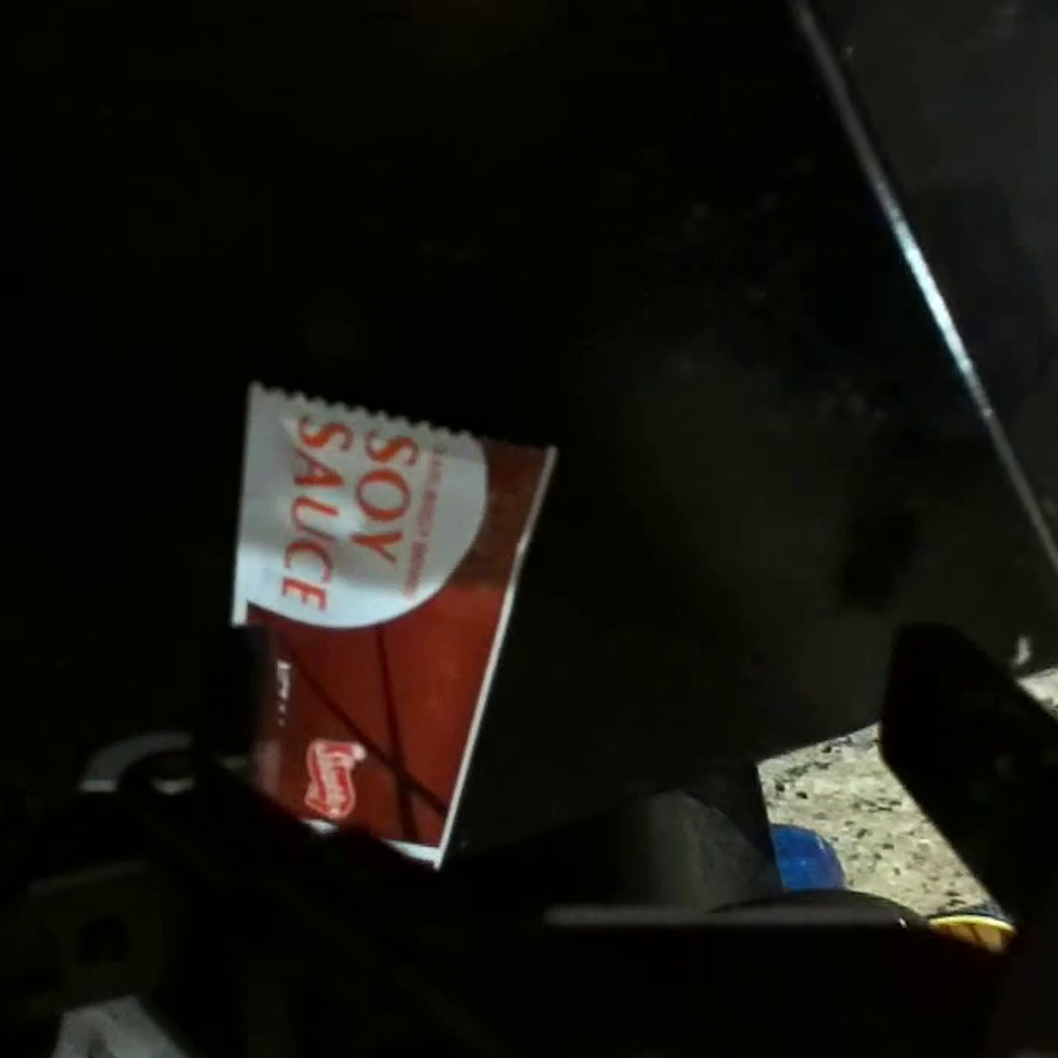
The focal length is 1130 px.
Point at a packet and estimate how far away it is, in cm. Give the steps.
Position in the image: (389, 503)
Edge pixels: (233, 600), (495, 657)
Size in the image = √((495 - 233)² + (657 - 600)²) = 268 px
True size ≈ 4.3 cm
Distance = focal length × true size / size in the image = 1130 × 4.3 / 268 = 18.1 cm
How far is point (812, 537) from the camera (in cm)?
16.2
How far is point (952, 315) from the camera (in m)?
0.141
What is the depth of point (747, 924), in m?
0.097
